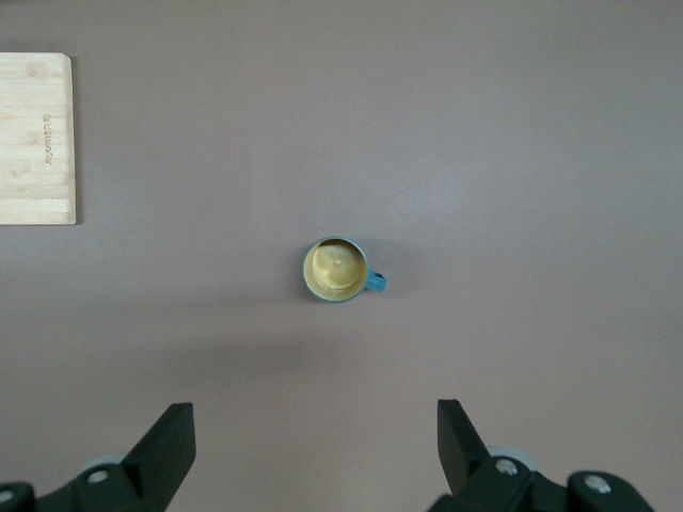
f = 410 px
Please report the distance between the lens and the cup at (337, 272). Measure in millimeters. I'd say 585 mm.
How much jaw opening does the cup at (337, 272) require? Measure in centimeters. Roughly 8.8 cm.
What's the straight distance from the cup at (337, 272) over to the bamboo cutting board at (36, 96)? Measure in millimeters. ~492 mm
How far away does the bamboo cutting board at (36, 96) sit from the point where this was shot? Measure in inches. Depth: 22.7 in.
